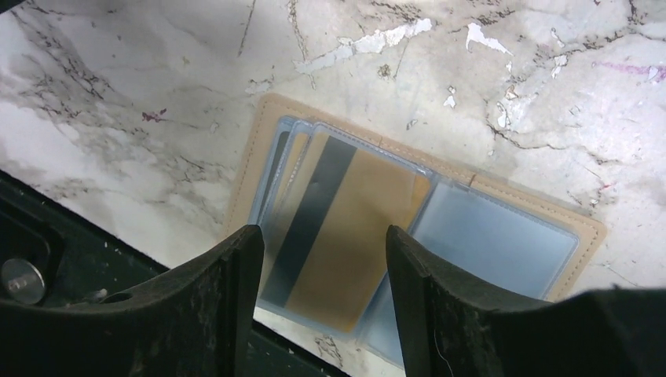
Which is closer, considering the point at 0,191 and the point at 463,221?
the point at 463,221

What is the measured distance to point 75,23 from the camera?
16.6cm

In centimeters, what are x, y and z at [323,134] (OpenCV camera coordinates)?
(-0.5, -2.5, 15.2)

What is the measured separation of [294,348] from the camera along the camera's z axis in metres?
0.190

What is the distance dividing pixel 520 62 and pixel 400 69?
47 millimetres

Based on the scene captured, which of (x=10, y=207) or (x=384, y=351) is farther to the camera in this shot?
(x=10, y=207)

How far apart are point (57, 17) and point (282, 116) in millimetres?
124

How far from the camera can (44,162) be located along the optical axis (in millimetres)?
190

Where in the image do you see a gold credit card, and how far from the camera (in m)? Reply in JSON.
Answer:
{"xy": [356, 236], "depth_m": 0.160}

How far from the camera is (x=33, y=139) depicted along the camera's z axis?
0.188m

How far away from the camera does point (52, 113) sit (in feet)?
0.595

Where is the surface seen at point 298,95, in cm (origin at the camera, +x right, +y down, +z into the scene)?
(-1.7, -4.3, 15.5)

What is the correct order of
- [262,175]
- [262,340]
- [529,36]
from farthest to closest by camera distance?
[262,340], [262,175], [529,36]

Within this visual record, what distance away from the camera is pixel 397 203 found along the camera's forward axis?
15.4 cm

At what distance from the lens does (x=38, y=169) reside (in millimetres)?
192

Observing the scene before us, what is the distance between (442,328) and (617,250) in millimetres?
127

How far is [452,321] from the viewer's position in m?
0.064

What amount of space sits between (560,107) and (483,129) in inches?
1.20

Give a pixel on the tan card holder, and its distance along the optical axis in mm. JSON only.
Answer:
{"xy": [583, 227], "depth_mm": 147}
